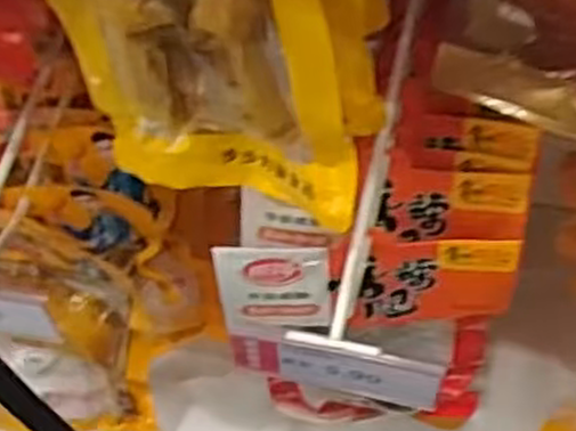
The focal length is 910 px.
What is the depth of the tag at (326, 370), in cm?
42.4
